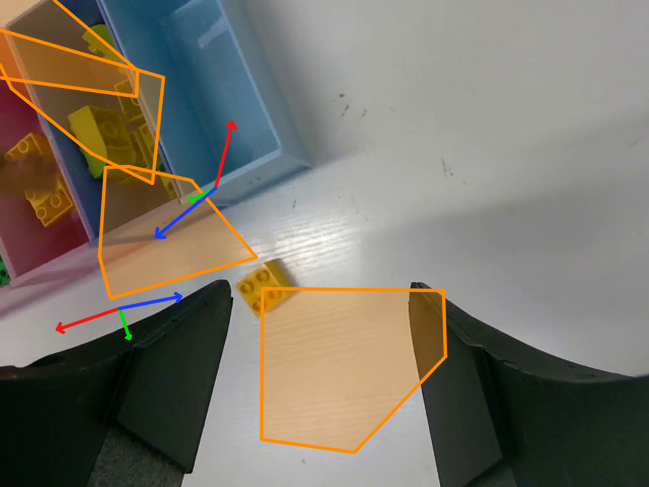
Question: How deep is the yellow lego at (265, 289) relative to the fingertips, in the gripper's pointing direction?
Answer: around 8 cm

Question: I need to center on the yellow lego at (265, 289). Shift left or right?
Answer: left

